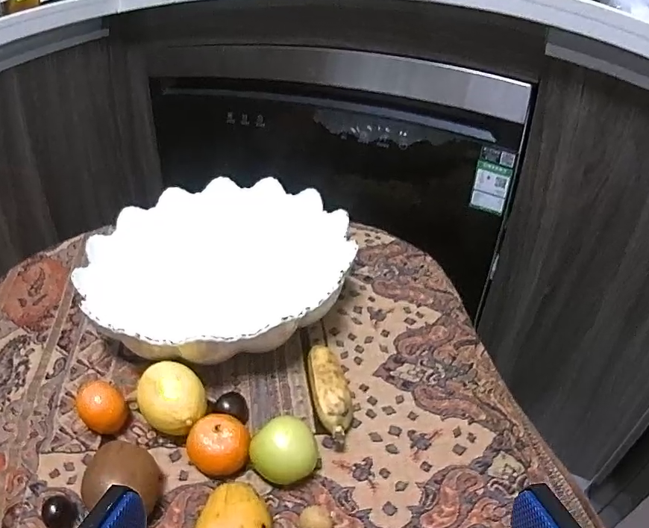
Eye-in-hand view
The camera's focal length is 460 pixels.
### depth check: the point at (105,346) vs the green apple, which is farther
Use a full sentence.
Seen from the camera, of the point at (105,346) and the green apple the further one is the point at (105,346).

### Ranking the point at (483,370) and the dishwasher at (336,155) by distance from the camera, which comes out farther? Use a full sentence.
Looking at the point at (483,370) and the dishwasher at (336,155), the one further back is the dishwasher at (336,155).

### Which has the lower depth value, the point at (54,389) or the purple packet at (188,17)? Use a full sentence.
I'd need a view that shows the purple packet, and this one doesn't.

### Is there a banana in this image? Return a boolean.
True

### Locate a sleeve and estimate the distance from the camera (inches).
I'd need a view that shows the sleeve, and this one doesn't.

